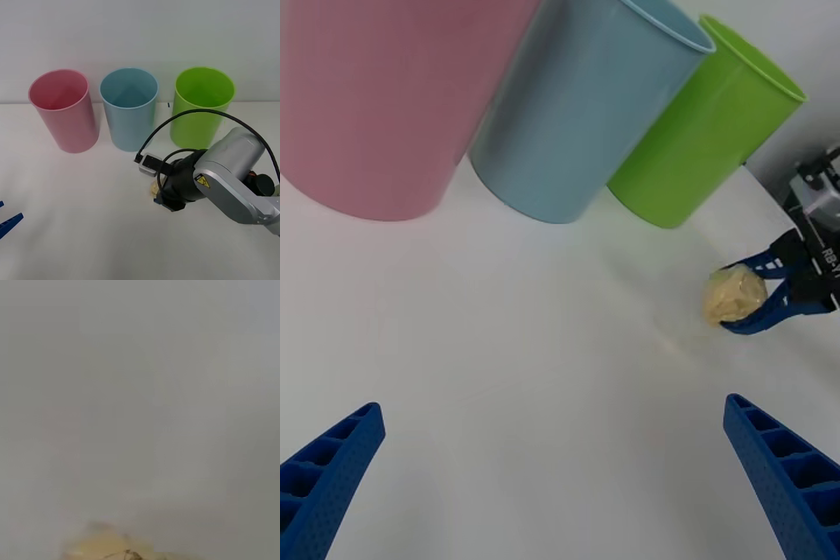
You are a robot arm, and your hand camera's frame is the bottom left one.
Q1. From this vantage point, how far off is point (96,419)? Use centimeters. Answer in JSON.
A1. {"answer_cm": 19.2}

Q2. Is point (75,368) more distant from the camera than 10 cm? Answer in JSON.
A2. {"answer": true}

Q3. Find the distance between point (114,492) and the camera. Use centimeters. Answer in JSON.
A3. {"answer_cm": 18.8}

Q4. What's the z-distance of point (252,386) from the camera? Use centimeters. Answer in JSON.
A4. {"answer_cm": 19.9}

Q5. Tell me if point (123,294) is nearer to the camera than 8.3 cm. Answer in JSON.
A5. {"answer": false}

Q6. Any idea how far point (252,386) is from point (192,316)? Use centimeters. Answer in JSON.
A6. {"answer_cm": 4.0}

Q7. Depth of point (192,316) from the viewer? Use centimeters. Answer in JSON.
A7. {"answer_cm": 20.3}

